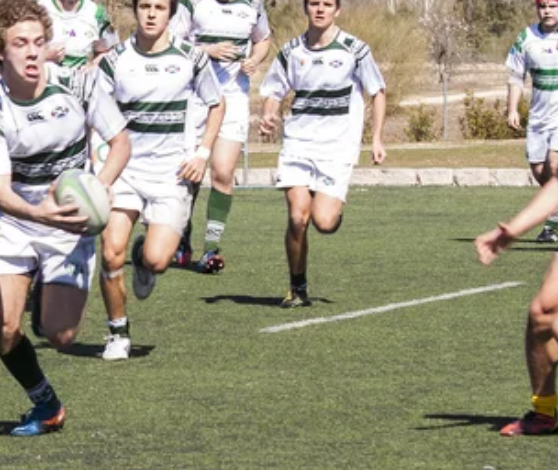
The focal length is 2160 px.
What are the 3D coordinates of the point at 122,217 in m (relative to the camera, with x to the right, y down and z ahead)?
(-0.91, -0.10, 12.59)

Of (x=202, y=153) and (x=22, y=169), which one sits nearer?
(x=22, y=169)

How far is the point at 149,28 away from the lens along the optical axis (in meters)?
13.0

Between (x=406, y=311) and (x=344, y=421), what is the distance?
4645mm

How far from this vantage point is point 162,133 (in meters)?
12.9

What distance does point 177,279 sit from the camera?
16879 millimetres

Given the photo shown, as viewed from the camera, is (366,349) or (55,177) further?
(366,349)

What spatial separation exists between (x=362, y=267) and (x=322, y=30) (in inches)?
125

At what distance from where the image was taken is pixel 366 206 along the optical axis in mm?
26607

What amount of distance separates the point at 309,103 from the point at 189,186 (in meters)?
2.51

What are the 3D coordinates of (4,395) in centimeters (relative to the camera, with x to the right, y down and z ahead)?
(-140, 82, 1105)

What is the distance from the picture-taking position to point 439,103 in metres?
55.3

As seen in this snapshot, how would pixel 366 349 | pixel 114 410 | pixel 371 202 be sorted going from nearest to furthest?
pixel 114 410, pixel 366 349, pixel 371 202

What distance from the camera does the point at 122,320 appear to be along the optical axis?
12439 millimetres

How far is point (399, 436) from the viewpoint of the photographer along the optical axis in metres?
9.64

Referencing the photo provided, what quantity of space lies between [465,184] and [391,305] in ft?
56.0

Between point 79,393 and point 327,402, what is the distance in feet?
4.27

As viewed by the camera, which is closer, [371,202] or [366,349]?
[366,349]

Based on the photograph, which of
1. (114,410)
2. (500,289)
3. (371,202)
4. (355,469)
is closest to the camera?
(355,469)

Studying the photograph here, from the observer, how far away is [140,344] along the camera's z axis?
13.0m

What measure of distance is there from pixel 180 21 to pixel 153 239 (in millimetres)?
5796

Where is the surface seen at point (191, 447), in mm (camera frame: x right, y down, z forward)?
(-379, 922, 9405)

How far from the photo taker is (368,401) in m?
10.7
